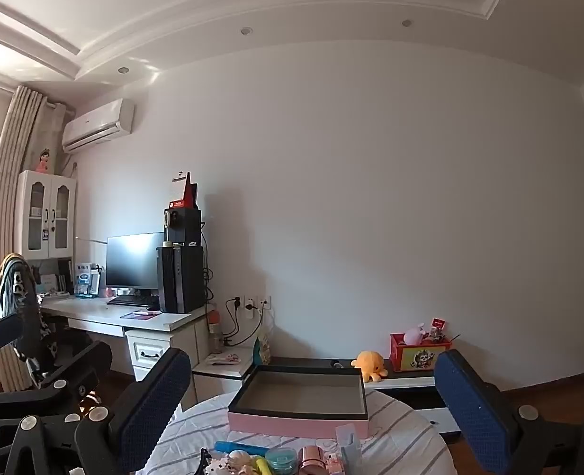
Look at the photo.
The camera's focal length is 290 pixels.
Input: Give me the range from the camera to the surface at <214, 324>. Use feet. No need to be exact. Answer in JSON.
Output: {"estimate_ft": 5}
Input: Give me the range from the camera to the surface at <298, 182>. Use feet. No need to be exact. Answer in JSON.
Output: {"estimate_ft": 6}
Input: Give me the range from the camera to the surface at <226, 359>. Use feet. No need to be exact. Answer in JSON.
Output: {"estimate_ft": 5}
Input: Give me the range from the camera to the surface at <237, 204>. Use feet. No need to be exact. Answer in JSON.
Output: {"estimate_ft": 6}
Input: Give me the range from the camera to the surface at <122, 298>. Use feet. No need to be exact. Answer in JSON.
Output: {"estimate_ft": 6}
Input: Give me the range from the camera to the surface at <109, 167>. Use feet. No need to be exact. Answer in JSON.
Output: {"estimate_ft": 7}
